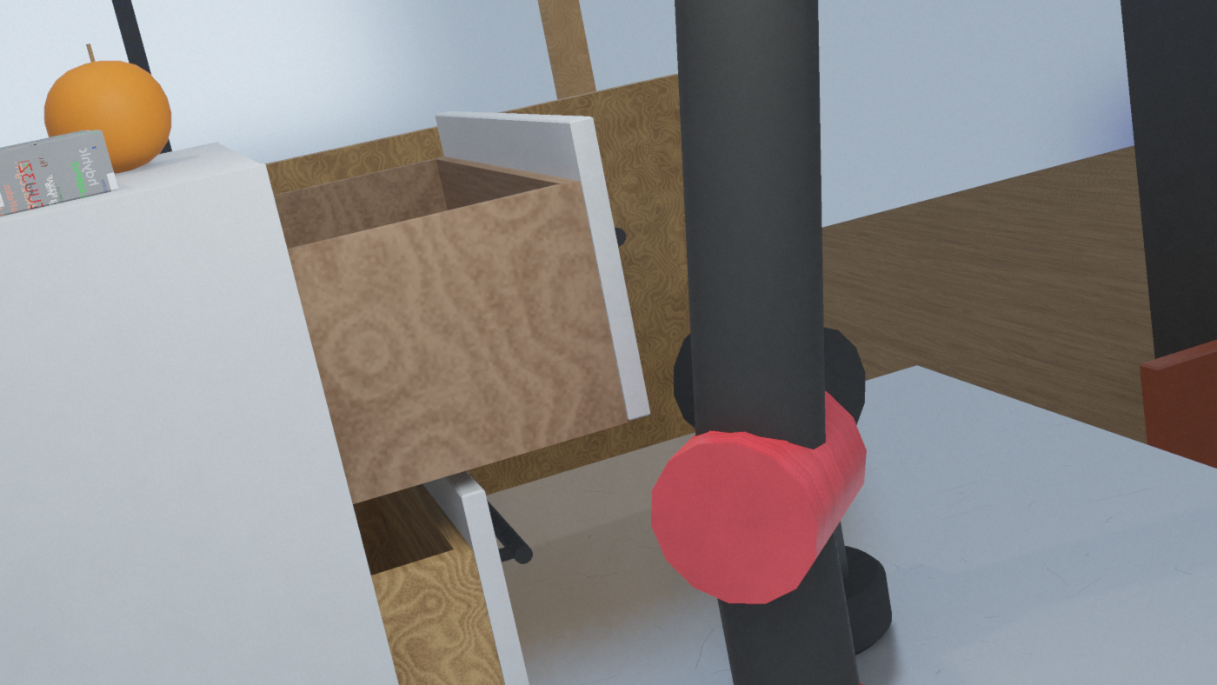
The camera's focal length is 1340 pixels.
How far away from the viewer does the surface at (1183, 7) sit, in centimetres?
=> around 285.5 cm
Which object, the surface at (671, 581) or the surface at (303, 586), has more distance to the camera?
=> the surface at (671, 581)
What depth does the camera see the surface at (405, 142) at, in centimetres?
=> around 129.0 cm
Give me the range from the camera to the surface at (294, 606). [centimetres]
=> around 62.6 cm
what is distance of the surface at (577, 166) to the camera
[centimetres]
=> around 65.1 cm
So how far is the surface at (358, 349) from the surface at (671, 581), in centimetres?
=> around 35.7 cm
